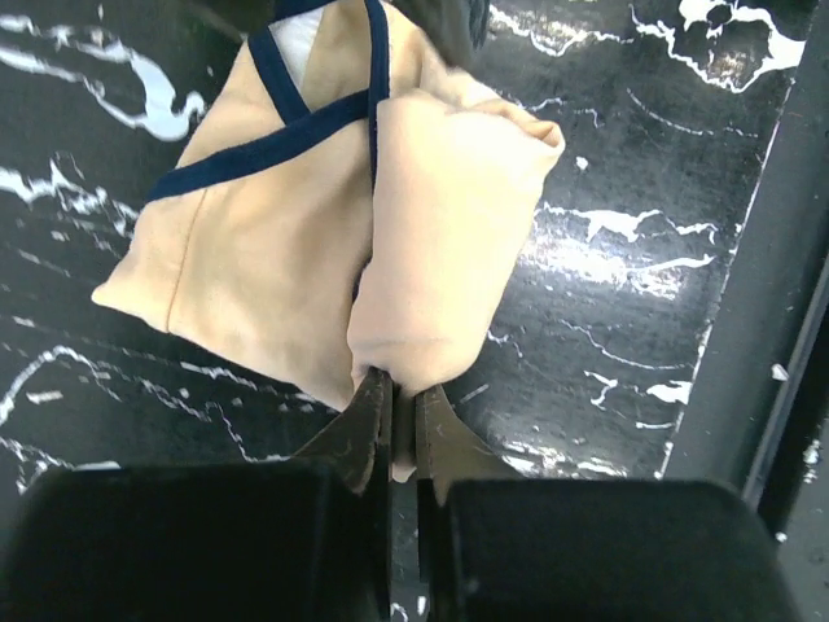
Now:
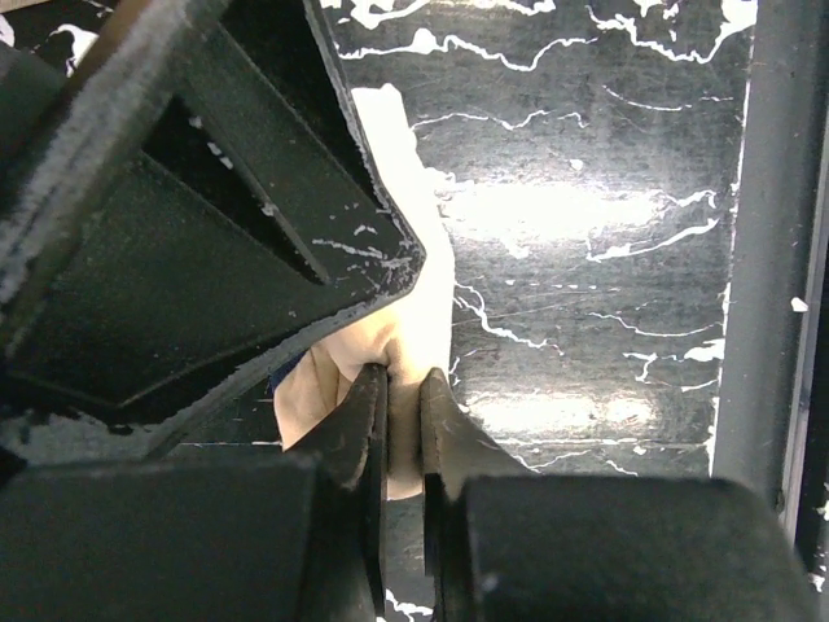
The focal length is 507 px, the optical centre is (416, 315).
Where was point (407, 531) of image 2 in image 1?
hidden
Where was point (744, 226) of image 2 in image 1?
[741, 275]
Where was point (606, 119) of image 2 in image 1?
[623, 125]
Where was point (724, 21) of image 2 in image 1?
[767, 55]
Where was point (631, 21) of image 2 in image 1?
[671, 31]
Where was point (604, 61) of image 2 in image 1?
[634, 65]
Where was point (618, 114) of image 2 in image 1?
[636, 123]
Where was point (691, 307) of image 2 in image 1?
[665, 341]
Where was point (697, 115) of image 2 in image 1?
[717, 144]
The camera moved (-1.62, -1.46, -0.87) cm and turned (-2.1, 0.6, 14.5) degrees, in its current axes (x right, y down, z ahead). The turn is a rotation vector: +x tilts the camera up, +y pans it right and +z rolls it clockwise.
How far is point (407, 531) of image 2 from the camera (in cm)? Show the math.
Same point in image 1: hidden, so can't triangulate
Estimated depth ≈ 17.5 cm
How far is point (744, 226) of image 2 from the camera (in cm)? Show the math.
Same point in image 1: (741, 275)
Lens distortion: small
With the camera's turn undone = (741, 275) rotated by (2.1, -0.6, -14.5) degrees = (713, 177)
Shift in y = 177 - 226 = -49 px
Pixels from centre = 177 - 315 = -138 px
Depth = (focal length · move down - pixels from centre · move ahead) / shift = (507 · (-1.46) - (-138) · (-0.87)) / (-49) = (-740.22 - 120.06) / (-49) = -860.28 / (-49) = 17.6 cm
